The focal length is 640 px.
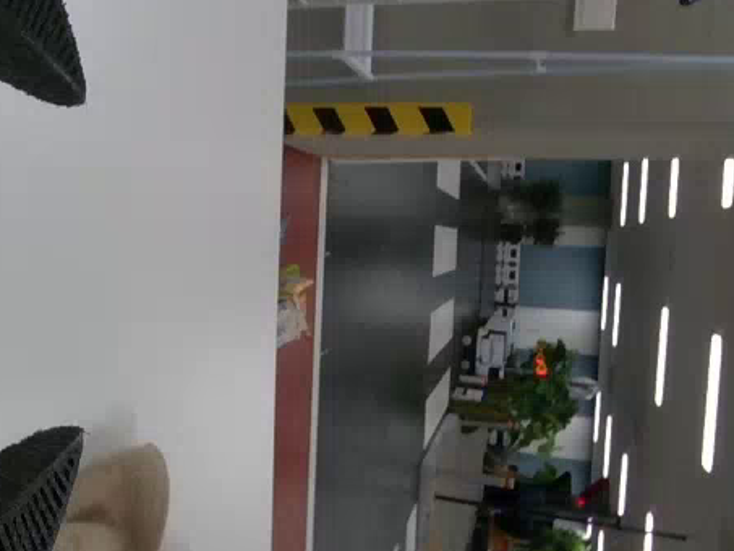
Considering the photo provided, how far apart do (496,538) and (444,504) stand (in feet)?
9.88

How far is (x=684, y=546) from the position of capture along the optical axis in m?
6.23

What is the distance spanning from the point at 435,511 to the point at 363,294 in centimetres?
413.2

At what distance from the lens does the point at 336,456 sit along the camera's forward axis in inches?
145.26

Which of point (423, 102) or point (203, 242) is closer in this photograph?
point (203, 242)

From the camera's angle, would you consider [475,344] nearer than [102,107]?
No

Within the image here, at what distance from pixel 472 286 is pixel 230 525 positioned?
9948mm

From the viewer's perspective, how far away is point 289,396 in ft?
9.48

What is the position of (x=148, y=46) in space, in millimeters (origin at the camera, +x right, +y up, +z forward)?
(-130, 136, 368)

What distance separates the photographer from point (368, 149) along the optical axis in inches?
104.59

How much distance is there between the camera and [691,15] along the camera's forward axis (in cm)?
189.9

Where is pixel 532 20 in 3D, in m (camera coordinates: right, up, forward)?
(0.527, 0.817, 2.037)

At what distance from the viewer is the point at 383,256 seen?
456.7cm

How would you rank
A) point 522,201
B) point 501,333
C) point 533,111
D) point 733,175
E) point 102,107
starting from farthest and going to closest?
point 522,201
point 501,333
point 733,175
point 533,111
point 102,107

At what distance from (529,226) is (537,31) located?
391.01 inches

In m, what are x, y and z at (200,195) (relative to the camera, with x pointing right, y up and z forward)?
(-0.116, 0.056, 0.436)

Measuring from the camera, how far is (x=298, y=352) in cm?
297.8

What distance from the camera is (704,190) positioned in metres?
6.57

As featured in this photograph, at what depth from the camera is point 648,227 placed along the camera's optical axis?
8985mm

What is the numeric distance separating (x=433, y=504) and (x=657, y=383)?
313.4 cm

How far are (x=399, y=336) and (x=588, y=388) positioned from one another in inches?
270.50

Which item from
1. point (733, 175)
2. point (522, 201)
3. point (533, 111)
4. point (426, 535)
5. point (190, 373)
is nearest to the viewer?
point (190, 373)
